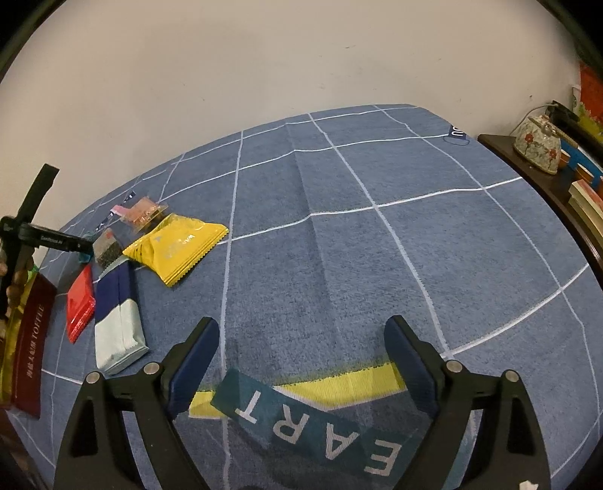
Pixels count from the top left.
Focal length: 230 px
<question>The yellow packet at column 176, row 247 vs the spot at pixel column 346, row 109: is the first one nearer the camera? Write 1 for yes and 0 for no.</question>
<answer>1</answer>
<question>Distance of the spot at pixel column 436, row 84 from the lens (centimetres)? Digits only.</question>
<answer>31.5</answer>
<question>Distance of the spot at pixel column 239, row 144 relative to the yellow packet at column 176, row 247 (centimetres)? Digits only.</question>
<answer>23.3</answer>
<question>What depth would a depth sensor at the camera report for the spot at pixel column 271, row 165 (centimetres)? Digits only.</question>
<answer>25.7</answer>
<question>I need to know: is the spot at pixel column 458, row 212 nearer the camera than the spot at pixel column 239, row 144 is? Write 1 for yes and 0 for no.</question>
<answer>1</answer>
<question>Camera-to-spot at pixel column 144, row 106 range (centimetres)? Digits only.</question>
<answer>29.8</answer>
